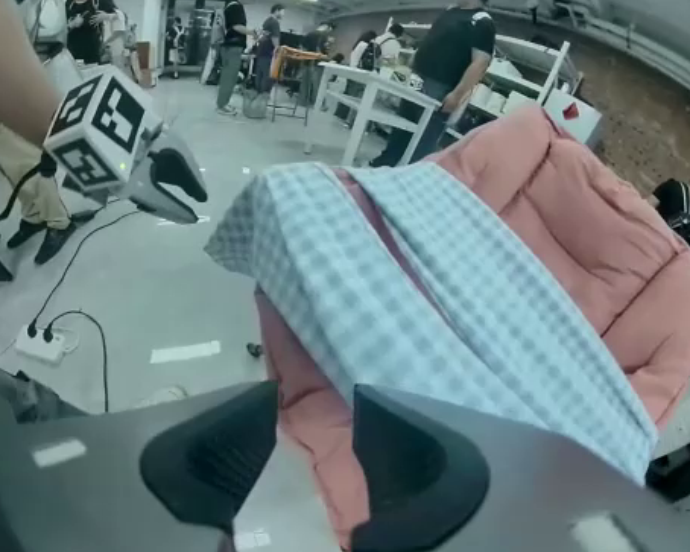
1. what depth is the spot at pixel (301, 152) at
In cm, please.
193.6 cm
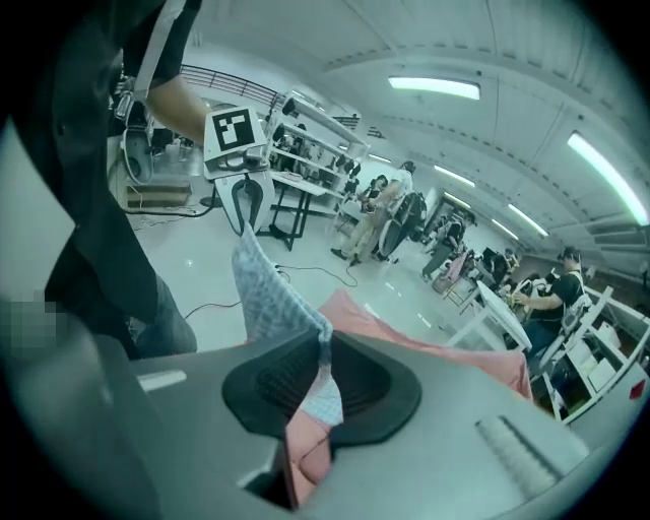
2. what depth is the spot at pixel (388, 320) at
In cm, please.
147.9 cm
